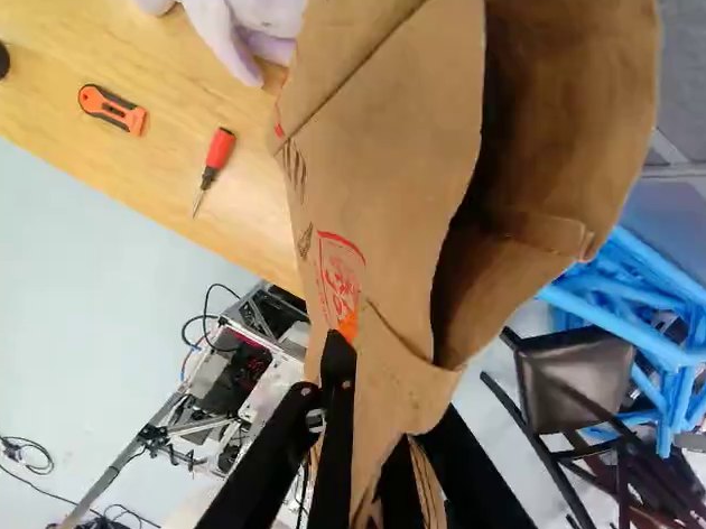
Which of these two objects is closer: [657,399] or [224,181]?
[224,181]

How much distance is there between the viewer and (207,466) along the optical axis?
852mm

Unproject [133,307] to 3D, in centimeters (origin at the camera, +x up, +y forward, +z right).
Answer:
(-20.3, 127.3, -101.8)

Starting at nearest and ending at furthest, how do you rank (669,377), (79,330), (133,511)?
(669,377) → (79,330) → (133,511)

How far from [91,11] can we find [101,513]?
8.666 feet

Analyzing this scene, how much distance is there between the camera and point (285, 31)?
341 mm

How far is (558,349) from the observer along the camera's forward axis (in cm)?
85.0

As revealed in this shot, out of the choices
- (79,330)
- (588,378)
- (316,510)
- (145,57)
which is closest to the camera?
(316,510)

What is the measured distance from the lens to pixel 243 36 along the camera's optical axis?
14.27 inches

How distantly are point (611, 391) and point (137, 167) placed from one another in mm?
1504

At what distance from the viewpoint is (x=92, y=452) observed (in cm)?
149.7

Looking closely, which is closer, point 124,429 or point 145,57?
point 145,57

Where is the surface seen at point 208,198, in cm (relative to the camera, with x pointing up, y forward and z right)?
(11.4, 48.4, -25.0)

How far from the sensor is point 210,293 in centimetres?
125.0

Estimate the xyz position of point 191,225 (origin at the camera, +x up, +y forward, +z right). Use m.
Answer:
(0.068, 0.495, -0.289)

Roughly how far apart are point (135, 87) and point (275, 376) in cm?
68.1

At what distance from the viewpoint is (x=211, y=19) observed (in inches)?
12.78

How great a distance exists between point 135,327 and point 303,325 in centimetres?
98.0

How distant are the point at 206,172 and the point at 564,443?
2.18 m

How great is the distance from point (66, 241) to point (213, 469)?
3.804ft

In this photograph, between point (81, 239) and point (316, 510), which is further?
point (81, 239)

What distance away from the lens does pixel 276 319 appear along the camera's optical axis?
0.89 meters

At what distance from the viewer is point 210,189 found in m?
0.48
